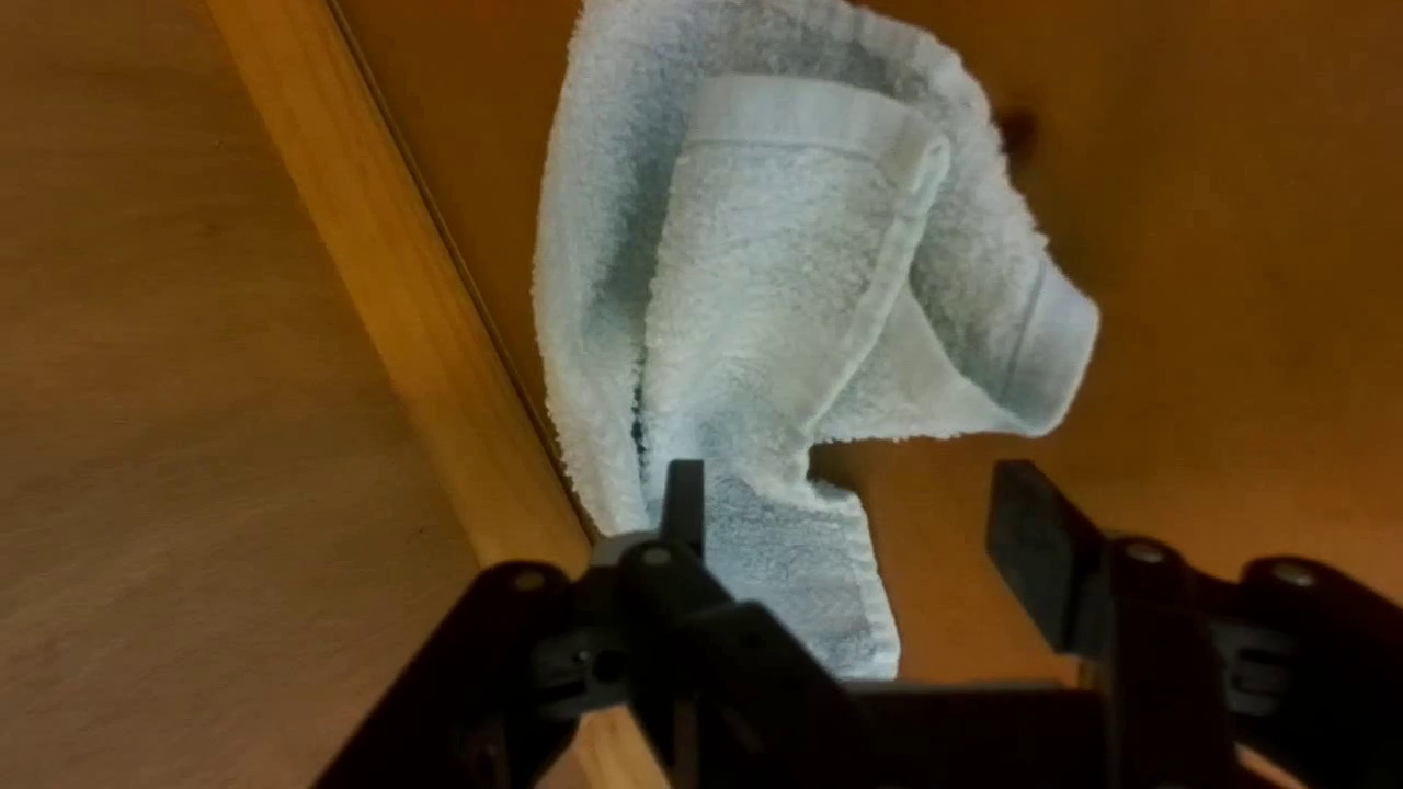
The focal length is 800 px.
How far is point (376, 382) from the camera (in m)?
0.27
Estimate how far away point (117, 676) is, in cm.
21.5
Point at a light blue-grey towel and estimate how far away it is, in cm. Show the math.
Location: (766, 251)
Edge pixels: (547, 152), (1017, 435)
Span in pixels = sqrt((1017 - 547)^2 + (435 - 152)^2) = 549 px
Real span ≈ 12.5 cm
Depth = focal length * real span / span in pixels = 800 * 12.5 / 549 = 18.2 cm
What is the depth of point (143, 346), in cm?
23.8
